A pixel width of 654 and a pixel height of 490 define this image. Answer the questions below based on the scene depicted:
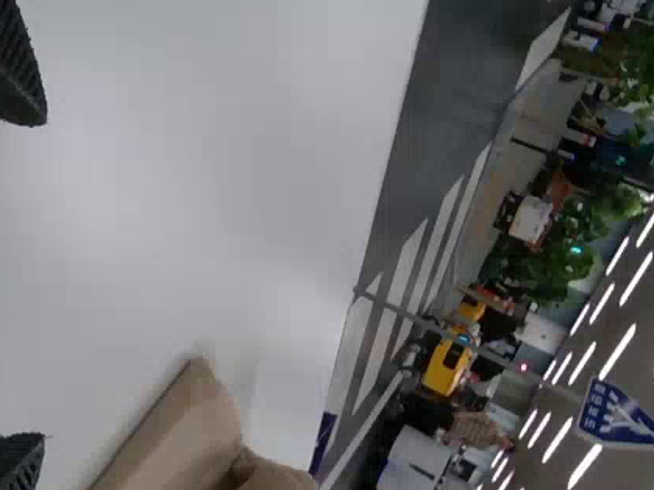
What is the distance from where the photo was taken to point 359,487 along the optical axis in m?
8.808

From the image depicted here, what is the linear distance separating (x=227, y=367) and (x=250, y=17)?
30.1 centimetres

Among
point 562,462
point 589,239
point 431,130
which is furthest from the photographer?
point 589,239

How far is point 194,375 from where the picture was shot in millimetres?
448

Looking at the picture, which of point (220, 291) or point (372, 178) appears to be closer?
point (220, 291)

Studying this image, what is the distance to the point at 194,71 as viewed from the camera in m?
0.323

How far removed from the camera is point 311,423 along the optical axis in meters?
0.899

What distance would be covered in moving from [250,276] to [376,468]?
9193 mm

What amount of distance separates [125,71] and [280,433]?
58.3 cm

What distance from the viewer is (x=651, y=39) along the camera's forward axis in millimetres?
7900

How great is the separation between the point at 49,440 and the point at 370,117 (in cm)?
39.4

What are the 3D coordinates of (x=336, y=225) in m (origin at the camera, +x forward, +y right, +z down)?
(0.627, 0.009, -0.019)

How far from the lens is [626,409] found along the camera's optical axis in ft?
11.236

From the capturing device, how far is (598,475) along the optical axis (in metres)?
6.448

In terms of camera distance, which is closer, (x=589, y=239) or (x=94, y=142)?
(x=94, y=142)

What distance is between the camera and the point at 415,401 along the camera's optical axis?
917.0 cm

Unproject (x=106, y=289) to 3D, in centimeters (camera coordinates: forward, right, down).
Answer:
(33.3, -12.2, 2.5)

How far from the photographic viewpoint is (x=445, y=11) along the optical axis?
3440 millimetres

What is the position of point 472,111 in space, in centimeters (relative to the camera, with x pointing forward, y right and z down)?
(506.9, 115.9, -106.8)

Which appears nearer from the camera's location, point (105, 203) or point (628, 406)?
point (105, 203)

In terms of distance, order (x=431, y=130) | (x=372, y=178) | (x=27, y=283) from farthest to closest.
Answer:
1. (x=431, y=130)
2. (x=372, y=178)
3. (x=27, y=283)

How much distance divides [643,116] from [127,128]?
10.226 m

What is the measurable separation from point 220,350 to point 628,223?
1075.2 centimetres
